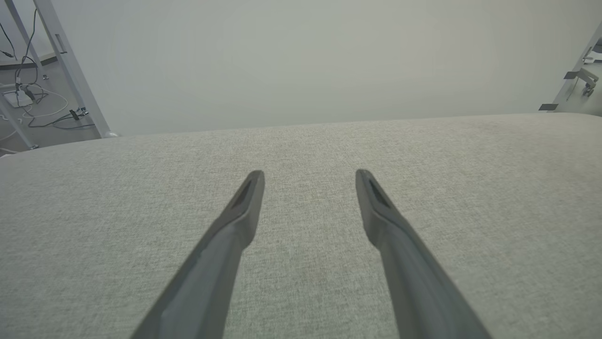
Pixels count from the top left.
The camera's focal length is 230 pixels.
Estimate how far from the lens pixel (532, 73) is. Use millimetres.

Maybe 547 mm.

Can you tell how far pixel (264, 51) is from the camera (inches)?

It's about 18.0 in away.

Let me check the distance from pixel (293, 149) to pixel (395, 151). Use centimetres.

approx 11.2 cm

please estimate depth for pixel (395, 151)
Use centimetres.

Approximately 25.0 cm.

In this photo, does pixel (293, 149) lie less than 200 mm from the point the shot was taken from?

No.

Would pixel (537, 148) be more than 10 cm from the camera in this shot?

Yes.

